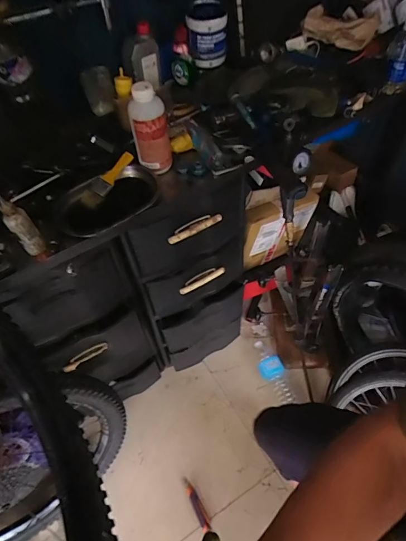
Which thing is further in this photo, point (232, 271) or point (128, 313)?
point (232, 271)

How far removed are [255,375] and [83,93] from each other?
109.7 centimetres

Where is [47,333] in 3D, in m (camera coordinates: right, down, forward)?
(-0.357, 0.146, 0.855)

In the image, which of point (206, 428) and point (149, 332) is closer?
point (149, 332)

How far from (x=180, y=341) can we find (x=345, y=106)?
0.834m

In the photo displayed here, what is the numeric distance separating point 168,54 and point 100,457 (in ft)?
3.637

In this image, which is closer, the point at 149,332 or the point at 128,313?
the point at 128,313

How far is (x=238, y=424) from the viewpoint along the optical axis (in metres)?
1.322

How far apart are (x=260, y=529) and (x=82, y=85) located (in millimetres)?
1333

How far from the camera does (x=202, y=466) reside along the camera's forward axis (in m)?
1.258

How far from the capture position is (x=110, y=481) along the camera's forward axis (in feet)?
4.013

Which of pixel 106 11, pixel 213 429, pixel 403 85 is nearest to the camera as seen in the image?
pixel 106 11

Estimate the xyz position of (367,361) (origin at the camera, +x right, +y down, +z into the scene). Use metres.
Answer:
(0.553, 0.307, 1.250)

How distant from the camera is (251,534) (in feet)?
3.683

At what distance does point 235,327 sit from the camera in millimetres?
1403

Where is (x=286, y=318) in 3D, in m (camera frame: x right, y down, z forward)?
(0.322, 0.186, 1.436)

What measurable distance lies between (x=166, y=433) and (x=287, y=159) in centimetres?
101.5

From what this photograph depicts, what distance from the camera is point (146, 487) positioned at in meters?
1.221

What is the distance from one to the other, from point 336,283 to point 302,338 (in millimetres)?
246

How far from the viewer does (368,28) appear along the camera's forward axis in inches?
36.82

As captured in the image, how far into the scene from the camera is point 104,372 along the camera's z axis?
1171 mm

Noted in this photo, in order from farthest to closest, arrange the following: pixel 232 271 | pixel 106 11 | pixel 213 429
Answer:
pixel 213 429 > pixel 232 271 > pixel 106 11

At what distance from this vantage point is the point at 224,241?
1019 millimetres
